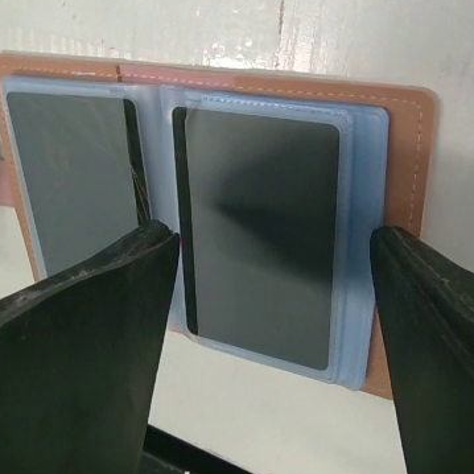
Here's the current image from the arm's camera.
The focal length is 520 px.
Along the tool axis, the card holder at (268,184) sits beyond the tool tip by 0.7 inches.
